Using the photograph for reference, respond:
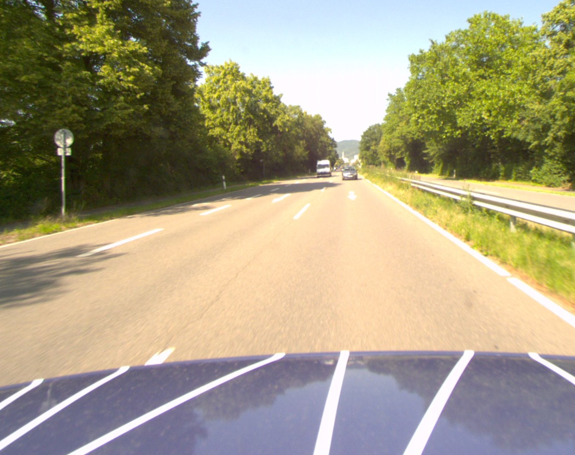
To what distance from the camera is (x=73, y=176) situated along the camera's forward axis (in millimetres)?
18772

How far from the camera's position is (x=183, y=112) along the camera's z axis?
2085cm

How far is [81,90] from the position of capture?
15389 millimetres

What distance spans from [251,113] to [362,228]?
35.6 m

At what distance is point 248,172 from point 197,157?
16.3 metres

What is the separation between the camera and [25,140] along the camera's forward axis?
15.9 m

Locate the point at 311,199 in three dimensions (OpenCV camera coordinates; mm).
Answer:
(1312, -1409, 18179)

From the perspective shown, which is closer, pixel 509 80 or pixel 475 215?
pixel 475 215

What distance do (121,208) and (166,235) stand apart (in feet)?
34.1

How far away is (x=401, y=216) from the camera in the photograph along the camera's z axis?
11641mm

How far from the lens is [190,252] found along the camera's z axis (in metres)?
8.31

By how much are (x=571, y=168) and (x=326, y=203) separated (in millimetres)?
21786

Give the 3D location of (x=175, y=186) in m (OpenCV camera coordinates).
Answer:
(-8.06, -3.28, 29.04)

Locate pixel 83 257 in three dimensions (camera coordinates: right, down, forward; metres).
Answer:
(-4.18, 0.54, 8.78)

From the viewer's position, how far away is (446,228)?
8260 mm

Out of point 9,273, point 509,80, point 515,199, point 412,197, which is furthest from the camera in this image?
point 509,80

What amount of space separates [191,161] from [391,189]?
18911 mm

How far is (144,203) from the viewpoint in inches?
861

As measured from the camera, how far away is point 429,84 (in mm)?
31968

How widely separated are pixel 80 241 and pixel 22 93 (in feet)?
26.6

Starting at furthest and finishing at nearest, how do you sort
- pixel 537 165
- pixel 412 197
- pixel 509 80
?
pixel 509 80
pixel 537 165
pixel 412 197

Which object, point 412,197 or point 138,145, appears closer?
point 412,197

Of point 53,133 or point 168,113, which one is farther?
point 168,113
